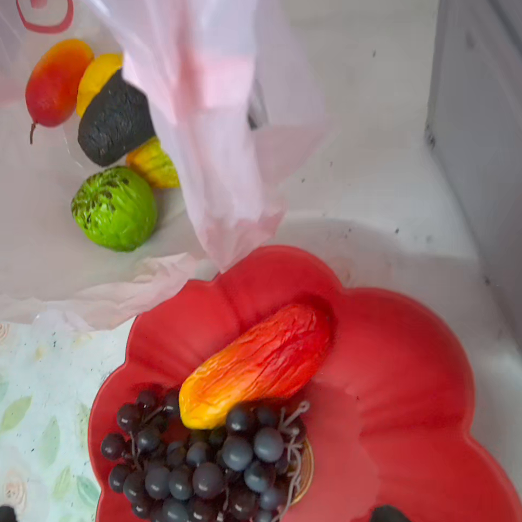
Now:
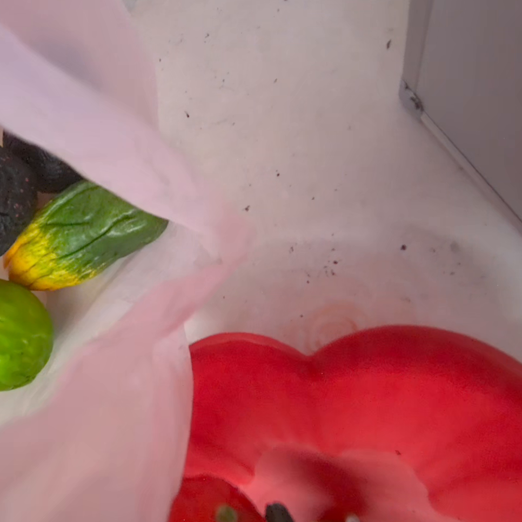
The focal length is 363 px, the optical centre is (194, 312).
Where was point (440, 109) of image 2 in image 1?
[440, 144]
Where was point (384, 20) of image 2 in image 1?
[430, 88]
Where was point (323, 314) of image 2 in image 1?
[330, 261]
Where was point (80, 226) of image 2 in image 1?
hidden
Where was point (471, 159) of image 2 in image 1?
[452, 182]
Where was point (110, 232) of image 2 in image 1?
hidden
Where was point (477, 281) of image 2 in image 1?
[435, 263]
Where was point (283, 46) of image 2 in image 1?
[361, 85]
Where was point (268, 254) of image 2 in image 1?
[307, 214]
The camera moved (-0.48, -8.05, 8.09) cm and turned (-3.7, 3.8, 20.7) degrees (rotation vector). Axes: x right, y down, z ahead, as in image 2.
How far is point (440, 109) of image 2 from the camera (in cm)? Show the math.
Same point in image 1: (440, 144)
Lens distortion: small, but non-square pixels can throw off triangulation
Depth by eye ≈ 13.8 cm
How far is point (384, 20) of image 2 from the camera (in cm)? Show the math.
Same point in image 1: (430, 88)
Lens distortion: small, but non-square pixels can throw off triangulation
Depth by eye ≈ 16.6 cm
